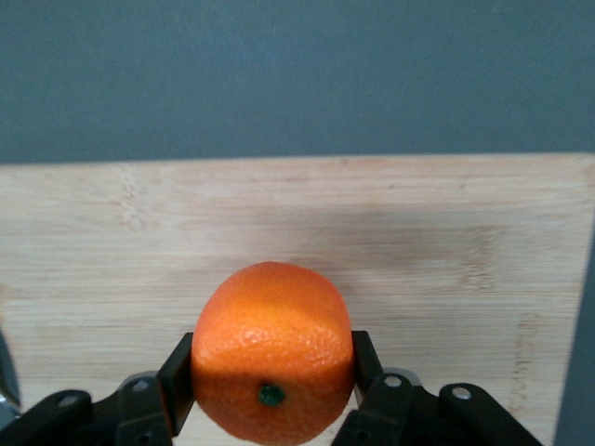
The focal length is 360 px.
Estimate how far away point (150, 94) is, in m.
0.184
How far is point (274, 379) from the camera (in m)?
0.121
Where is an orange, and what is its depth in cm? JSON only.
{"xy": [271, 369], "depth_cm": 12.1}
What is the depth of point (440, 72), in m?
0.178
